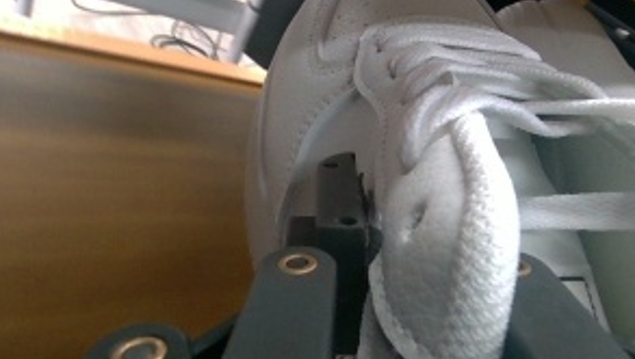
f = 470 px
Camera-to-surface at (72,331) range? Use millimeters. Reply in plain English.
I'd say 335 millimetres.
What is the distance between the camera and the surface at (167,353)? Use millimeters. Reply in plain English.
I'd say 61 millimetres.
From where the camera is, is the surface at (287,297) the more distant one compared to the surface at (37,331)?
No
